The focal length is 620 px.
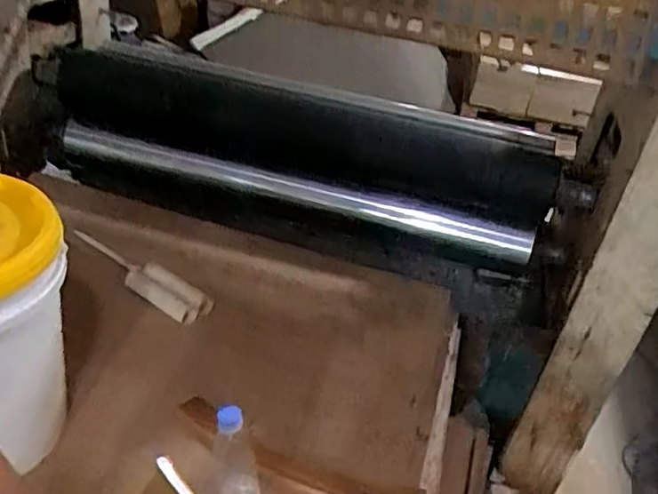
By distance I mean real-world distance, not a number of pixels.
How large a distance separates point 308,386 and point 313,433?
4.71 inches

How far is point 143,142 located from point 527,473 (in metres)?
1.462

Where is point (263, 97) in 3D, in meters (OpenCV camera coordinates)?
(-0.192, -0.441, 1.820)

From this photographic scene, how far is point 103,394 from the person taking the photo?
106.4 centimetres

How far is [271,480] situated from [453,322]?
0.598m

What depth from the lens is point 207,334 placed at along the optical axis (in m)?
1.421

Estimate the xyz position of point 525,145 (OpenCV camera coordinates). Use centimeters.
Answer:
(52.8, -27.4, 166.4)

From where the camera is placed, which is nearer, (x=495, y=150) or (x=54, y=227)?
(x=54, y=227)

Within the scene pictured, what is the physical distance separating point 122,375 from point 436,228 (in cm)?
93.6

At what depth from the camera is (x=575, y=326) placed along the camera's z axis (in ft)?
5.263

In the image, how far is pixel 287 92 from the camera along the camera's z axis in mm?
1768

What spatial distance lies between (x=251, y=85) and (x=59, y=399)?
116.1 centimetres

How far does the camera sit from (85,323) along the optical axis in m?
1.159

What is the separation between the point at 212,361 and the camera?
137.5 centimetres

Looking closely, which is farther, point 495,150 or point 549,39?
point 495,150

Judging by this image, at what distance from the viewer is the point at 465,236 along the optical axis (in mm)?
1683

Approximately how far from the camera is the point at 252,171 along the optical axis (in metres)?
1.771

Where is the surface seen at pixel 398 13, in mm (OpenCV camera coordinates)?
(168, -560, 1484)

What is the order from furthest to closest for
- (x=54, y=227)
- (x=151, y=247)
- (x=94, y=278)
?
(x=151, y=247), (x=94, y=278), (x=54, y=227)

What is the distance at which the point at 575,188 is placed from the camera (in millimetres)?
1633

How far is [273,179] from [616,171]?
35.09 inches

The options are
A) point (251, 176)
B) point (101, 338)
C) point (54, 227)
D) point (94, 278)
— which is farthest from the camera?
point (251, 176)

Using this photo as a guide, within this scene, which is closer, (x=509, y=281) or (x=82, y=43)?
(x=509, y=281)
